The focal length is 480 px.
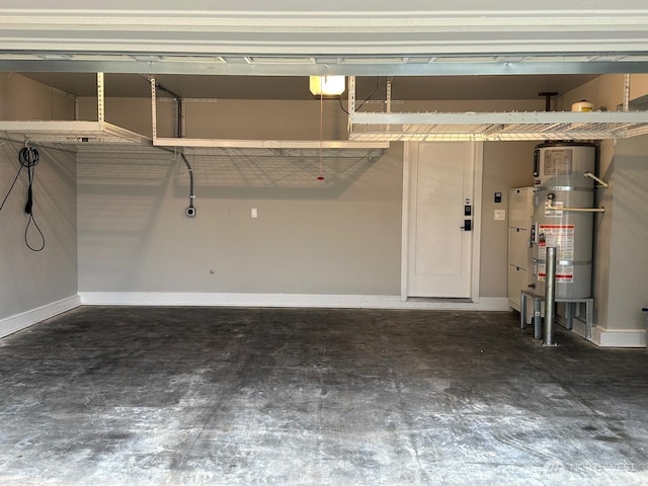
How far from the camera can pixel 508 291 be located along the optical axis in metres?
6.13

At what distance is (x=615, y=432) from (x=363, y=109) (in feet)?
14.6

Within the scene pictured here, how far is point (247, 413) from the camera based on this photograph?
9.93ft

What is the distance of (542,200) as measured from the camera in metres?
4.90

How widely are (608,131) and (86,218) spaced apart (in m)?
5.97

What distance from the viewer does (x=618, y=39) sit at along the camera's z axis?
1953 mm

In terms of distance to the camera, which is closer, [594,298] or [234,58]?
[234,58]

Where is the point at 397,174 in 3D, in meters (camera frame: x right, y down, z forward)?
(0.94, -0.88, 6.20)

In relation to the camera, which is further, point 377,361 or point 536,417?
point 377,361

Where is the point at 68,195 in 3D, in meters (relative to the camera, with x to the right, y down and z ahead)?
(-3.22, -0.59, 6.09)

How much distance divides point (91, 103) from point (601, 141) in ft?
19.5

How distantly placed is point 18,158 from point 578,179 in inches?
224

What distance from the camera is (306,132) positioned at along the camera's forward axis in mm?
6156

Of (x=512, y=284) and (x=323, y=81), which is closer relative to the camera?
(x=323, y=81)

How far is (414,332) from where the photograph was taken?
5.10m

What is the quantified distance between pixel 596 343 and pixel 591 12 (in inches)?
146

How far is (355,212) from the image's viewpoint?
6.25 metres

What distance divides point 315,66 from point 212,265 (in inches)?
175

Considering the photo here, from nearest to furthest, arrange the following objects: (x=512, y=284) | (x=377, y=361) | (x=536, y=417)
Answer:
(x=536, y=417)
(x=377, y=361)
(x=512, y=284)

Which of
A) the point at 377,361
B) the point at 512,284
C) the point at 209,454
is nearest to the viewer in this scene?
the point at 209,454

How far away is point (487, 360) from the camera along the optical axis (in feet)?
13.6

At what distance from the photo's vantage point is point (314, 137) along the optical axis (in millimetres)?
6148

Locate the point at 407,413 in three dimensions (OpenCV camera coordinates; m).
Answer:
(0.53, 1.08, 3.05)
